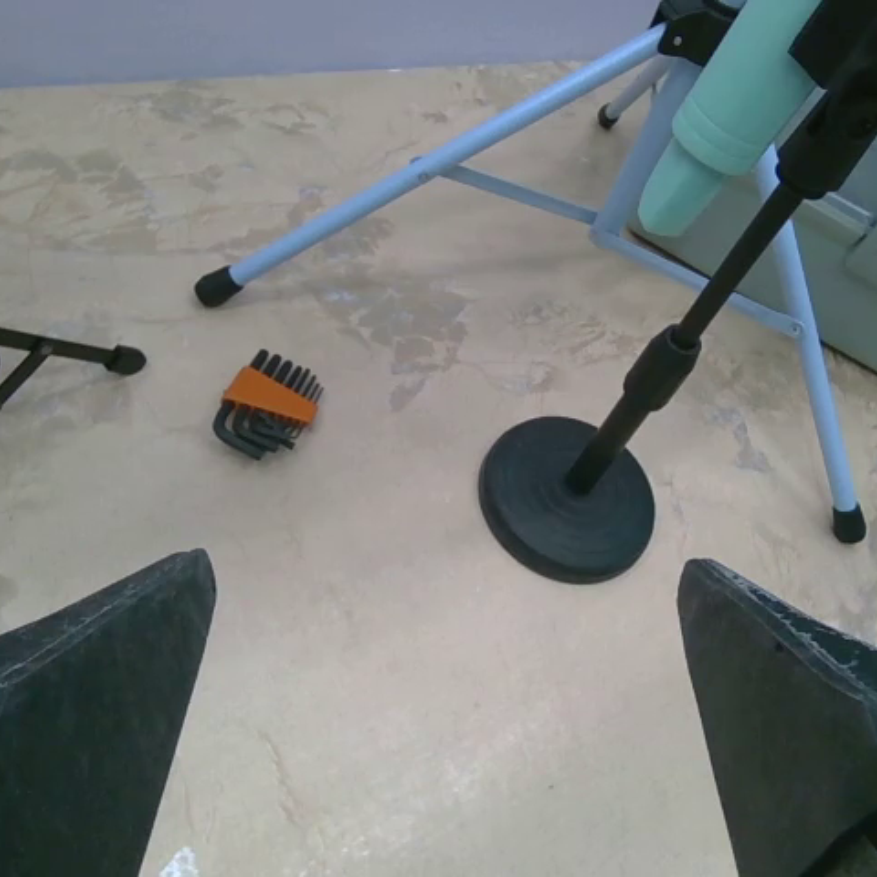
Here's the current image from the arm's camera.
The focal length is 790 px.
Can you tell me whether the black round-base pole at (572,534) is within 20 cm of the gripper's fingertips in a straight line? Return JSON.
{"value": false}
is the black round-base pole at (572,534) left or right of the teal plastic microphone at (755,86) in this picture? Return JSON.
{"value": "left"}
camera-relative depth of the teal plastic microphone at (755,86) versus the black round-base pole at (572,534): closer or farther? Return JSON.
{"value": "closer"}
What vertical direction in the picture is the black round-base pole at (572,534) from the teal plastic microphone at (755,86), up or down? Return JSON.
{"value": "down"}
